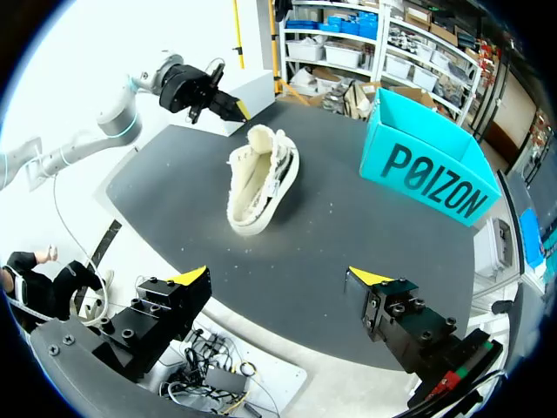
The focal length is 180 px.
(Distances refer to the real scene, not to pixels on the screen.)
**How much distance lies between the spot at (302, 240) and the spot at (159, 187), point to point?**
0.406 m

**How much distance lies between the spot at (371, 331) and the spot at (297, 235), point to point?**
0.273 m

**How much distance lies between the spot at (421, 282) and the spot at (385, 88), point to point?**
2.103 m

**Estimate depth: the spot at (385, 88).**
1.479 m

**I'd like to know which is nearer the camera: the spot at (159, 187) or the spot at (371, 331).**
The spot at (371, 331)

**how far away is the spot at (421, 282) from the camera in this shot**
0.266 m

